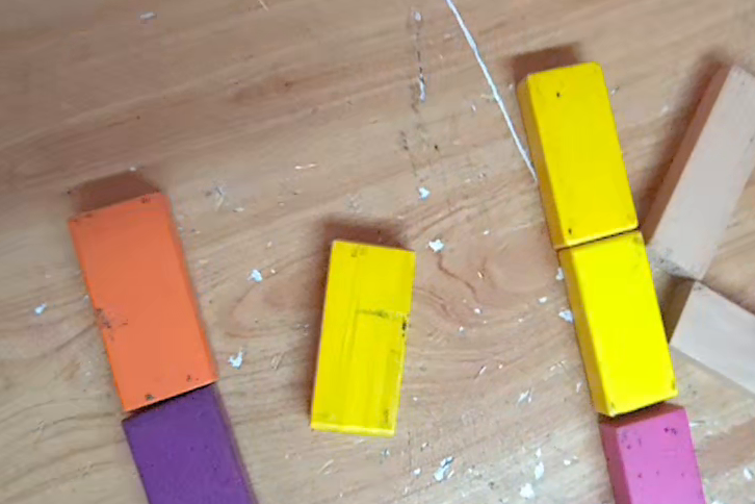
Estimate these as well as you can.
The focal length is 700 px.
<question>If I poke the purple block @ column 188, row 465 on its left side, will it slide toward the centre of the photo? Return JSON.</question>
<answer>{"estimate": "yes"}</answer>
<question>Which has less clearance from the photo's top edge, the short yellow block @ column 563, row 97 or the orange block @ column 126, row 236? Return JSON.</question>
<answer>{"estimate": "the short yellow block"}</answer>
<question>Would a hand coming straight in from the left edge of the frame pass the small yellow block @ column 368, row 293's horizontal position before reaching the orange block @ column 126, row 236's? Return JSON.</question>
<answer>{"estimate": "no"}</answer>
<question>To move the orange block @ column 126, row 236 away from the middle of the image, do I slide it right or left? Return JSON.</question>
<answer>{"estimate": "left"}</answer>
<question>Facing the camera, which way do I nudge the small yellow block @ column 368, row 293 so it gets nearer the short yellow block @ column 563, row 97, my left or right? Return JSON.</question>
<answer>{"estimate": "left"}</answer>
